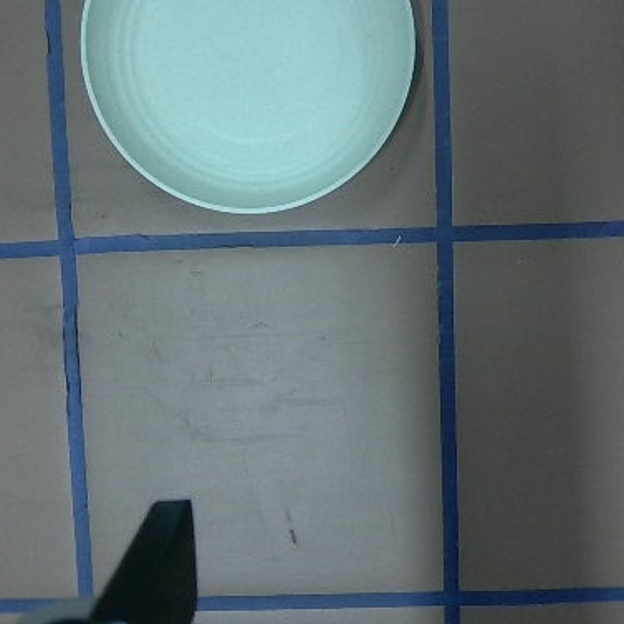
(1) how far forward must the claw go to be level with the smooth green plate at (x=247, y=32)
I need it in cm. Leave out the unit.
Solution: 33.4
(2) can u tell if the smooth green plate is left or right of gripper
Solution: left
